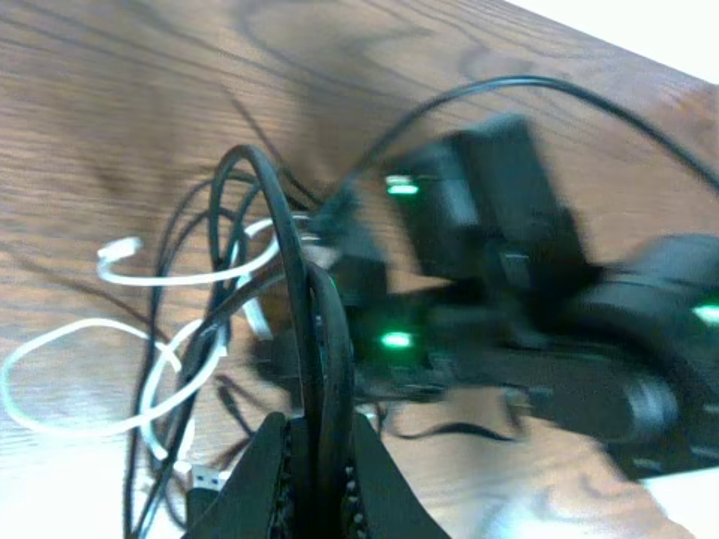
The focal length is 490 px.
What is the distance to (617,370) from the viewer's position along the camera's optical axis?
0.159 m

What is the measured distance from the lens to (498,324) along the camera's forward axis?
21.5 cm

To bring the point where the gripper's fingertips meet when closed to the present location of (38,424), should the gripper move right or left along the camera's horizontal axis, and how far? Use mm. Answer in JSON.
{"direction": "left", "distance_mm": 185}

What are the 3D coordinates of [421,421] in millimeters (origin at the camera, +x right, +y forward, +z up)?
(55, 443, -137)

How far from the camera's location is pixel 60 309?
0.289 m

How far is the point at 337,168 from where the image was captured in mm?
413

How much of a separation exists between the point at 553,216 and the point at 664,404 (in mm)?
85

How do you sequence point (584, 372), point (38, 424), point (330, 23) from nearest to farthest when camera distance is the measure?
point (584, 372) < point (38, 424) < point (330, 23)

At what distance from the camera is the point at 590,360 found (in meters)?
0.166

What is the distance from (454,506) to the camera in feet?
1.500

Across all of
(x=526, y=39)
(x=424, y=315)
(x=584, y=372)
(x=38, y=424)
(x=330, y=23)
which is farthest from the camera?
(x=526, y=39)

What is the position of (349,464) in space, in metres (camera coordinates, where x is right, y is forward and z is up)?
(-0.002, 0.078, -0.031)

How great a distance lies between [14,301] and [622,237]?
65.8cm

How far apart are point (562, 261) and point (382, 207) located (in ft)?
0.787

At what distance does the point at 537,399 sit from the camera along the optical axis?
7.36 inches

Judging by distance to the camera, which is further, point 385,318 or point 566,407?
point 385,318

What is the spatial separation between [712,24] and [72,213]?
0.775 meters

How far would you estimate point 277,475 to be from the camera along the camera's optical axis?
2.76 inches

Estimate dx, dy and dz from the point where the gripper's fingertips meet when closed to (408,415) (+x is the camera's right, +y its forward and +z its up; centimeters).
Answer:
(5.1, 34.0, -9.5)

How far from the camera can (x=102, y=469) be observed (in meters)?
0.296

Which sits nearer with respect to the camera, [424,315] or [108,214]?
[424,315]

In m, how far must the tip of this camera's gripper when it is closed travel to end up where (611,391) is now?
0.110

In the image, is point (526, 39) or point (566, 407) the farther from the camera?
point (526, 39)

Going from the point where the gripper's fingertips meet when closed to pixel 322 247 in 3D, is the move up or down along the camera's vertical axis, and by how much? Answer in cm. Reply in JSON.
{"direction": "up", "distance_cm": 4.7}

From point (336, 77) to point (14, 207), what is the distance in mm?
269

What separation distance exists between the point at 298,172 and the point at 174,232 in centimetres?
11.3

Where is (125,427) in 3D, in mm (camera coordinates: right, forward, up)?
(-152, 301, -102)
